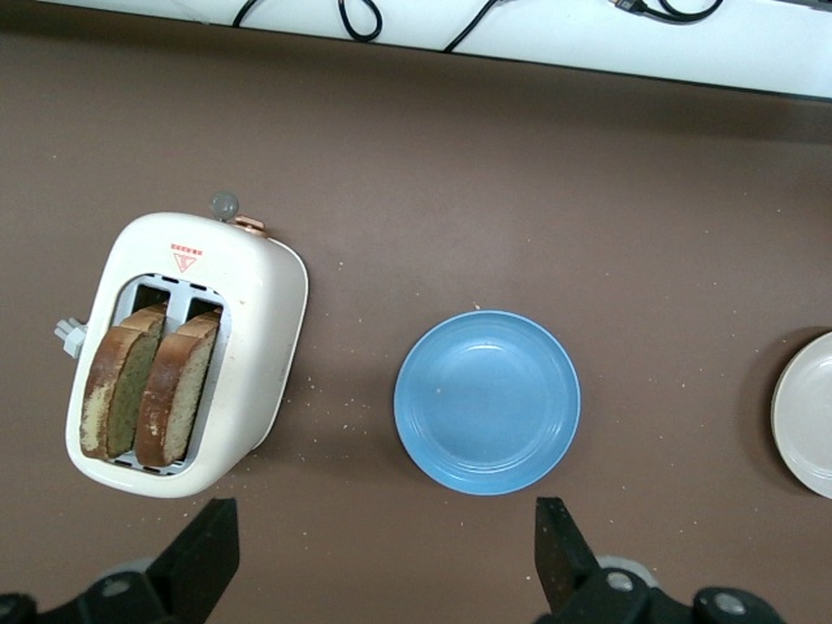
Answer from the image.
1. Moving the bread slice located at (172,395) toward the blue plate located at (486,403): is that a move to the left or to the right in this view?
right
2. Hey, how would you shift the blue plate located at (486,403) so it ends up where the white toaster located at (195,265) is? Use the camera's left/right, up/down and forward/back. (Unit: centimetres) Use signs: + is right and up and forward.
[-24.2, 13.3, -17.1]
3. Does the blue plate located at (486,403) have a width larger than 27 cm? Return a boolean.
false
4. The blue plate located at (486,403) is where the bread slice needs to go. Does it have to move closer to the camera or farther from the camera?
farther
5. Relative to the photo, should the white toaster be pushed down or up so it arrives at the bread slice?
down
